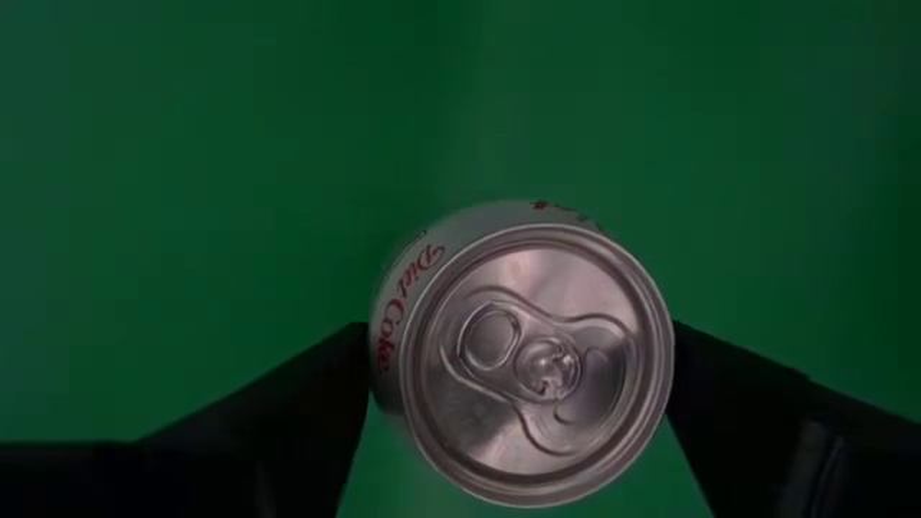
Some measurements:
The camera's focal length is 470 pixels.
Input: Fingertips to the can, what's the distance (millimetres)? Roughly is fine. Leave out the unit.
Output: 25
